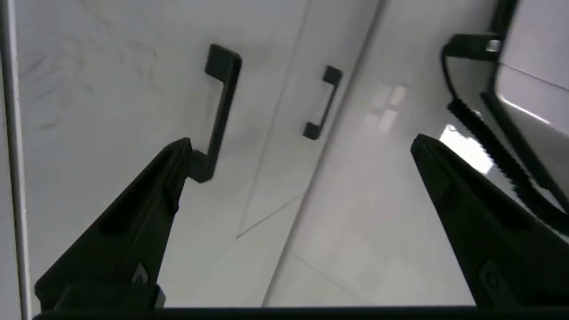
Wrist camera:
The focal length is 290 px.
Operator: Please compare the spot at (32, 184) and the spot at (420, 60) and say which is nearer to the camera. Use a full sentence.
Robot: The nearer to the camera, of the spot at (32, 184) and the spot at (420, 60), is the spot at (32, 184).
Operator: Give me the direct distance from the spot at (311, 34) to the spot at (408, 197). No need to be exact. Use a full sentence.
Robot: The actual distance between the spot at (311, 34) and the spot at (408, 197) is close to 40 centimeters.
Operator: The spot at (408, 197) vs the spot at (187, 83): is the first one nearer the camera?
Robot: nope
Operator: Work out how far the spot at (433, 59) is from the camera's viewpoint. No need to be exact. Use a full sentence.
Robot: The distance from the camera to the spot at (433, 59) comes out to 49 centimeters.
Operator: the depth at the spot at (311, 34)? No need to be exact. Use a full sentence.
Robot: From where the picture was taken, the spot at (311, 34) is about 27 centimeters away.
